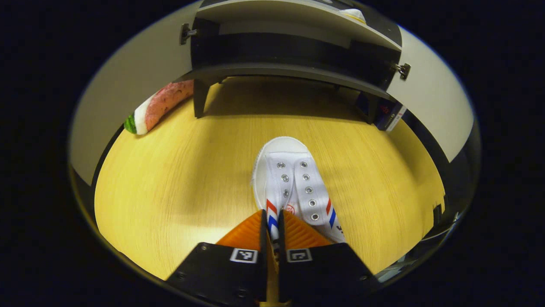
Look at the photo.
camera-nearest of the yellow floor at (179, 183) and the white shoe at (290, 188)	white shoe
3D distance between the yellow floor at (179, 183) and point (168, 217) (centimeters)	6.7
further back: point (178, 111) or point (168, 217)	point (178, 111)
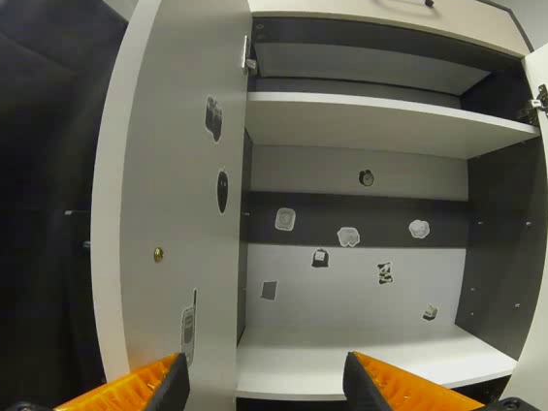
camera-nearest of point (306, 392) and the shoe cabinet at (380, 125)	point (306, 392)
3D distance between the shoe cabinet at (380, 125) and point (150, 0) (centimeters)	36.7
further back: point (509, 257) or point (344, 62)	point (344, 62)
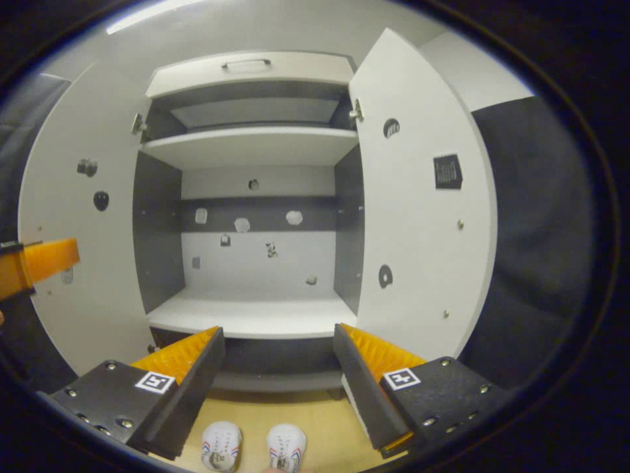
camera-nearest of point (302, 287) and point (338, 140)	point (338, 140)
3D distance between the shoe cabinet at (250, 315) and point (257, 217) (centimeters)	33.2
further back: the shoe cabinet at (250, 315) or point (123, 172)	shoe cabinet at (250, 315)
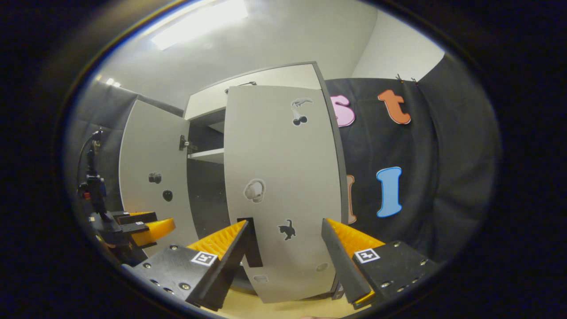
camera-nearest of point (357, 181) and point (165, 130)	point (165, 130)
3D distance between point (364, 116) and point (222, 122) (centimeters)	72.7
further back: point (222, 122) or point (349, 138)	point (349, 138)
